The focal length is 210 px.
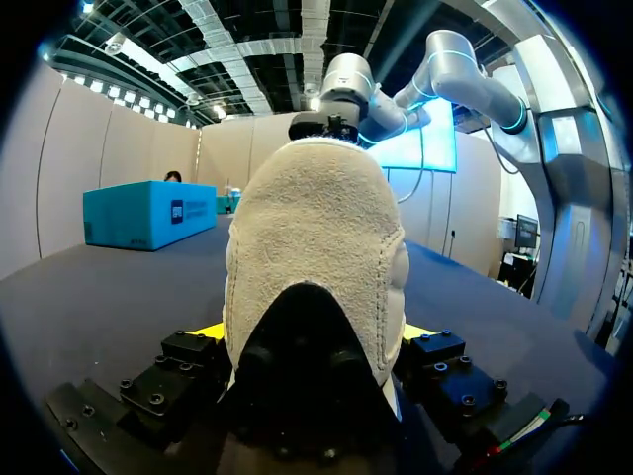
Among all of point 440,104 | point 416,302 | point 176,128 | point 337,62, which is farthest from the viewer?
point 176,128

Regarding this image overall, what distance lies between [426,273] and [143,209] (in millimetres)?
535

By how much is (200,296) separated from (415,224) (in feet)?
7.313

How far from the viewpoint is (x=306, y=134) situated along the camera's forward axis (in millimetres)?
294

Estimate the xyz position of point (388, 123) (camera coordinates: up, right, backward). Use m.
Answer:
(0.263, 0.162, -0.388)

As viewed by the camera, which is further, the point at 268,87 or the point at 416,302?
the point at 268,87

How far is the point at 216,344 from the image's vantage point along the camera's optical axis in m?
0.071

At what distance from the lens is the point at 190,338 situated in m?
0.066

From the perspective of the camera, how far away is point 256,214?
0.185 feet

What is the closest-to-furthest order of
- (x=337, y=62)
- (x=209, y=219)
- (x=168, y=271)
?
(x=168, y=271)
(x=337, y=62)
(x=209, y=219)

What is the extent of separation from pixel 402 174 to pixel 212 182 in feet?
7.436

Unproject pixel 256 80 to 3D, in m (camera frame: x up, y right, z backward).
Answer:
(3.760, -1.348, -3.656)

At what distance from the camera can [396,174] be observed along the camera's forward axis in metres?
1.998

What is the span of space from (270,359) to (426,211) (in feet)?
7.623

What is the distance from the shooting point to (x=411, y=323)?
0.173 metres

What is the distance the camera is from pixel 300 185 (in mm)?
53

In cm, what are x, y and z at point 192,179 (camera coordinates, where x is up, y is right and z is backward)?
(84.7, -165.0, -239.0)

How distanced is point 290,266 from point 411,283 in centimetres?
26.8

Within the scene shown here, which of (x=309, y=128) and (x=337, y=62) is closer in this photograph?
(x=309, y=128)

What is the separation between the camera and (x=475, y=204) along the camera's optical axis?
195.0cm

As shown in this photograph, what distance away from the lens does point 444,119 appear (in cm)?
119.1

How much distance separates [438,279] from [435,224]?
2172 millimetres
